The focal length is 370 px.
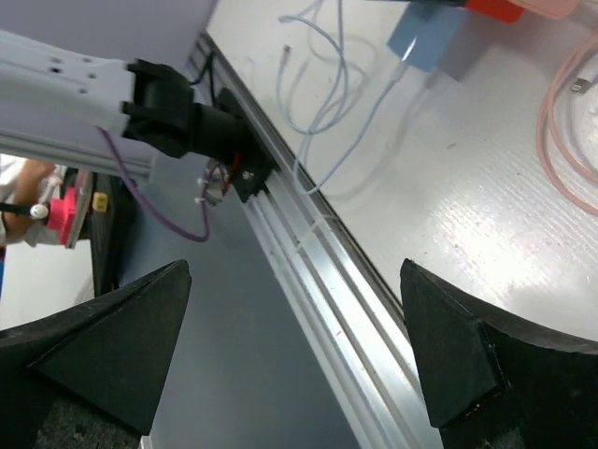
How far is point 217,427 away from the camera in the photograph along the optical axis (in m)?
0.45

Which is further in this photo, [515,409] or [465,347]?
[465,347]

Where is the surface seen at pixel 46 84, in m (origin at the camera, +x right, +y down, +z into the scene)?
(-0.241, -0.128, 0.336)

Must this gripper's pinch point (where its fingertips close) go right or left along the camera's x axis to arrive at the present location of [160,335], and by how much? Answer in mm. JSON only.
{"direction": "left", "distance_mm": 43}

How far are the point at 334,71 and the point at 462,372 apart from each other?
346 mm

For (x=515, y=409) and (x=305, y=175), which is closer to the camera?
(x=515, y=409)

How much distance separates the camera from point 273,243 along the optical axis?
409 mm

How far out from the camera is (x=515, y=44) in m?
0.24

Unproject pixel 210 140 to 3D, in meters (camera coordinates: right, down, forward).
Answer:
(-0.118, -0.100, 0.450)

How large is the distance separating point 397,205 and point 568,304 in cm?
13.3

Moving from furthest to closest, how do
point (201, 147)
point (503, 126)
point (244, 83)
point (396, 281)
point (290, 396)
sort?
1. point (244, 83)
2. point (201, 147)
3. point (290, 396)
4. point (396, 281)
5. point (503, 126)

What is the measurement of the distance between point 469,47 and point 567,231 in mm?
149

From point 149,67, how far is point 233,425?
0.41 metres

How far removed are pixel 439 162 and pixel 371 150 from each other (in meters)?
0.07

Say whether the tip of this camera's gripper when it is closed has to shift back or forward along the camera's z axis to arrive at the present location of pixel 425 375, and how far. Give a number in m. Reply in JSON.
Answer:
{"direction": "back", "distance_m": 0.033}

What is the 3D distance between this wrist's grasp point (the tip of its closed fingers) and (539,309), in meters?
0.16

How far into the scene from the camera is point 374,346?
0.29m

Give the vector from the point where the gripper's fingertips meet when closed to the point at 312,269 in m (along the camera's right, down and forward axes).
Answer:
(0.011, 0.027, 0.209)

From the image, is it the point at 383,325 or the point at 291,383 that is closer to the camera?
the point at 383,325

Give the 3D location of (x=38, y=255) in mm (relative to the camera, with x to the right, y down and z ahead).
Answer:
(-1483, 184, 2009)

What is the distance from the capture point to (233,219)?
0.49m

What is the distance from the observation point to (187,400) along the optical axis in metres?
0.52

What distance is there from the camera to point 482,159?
247 millimetres

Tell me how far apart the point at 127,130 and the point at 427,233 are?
320mm

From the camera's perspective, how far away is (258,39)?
50.8 cm

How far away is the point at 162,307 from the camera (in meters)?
0.12

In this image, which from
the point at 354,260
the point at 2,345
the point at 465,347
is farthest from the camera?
the point at 354,260
